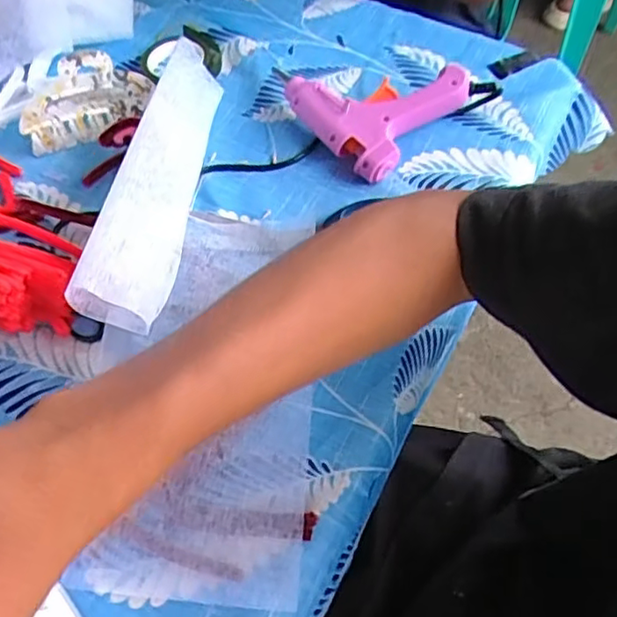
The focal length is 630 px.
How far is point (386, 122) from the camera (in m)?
0.469
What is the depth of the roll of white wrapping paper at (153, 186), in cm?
41.7
